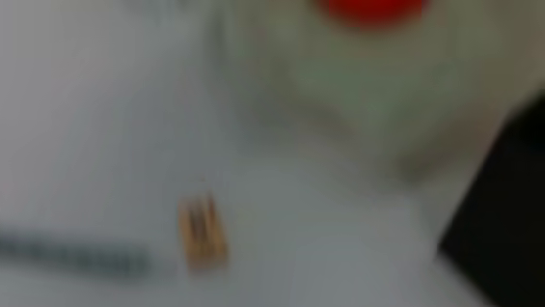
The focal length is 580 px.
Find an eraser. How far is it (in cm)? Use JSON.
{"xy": [203, 231], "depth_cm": 30.7}
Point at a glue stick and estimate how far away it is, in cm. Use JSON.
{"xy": [44, 251], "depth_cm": 31.8}
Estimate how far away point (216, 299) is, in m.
0.304
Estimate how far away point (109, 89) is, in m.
0.359
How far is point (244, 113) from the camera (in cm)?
34.6
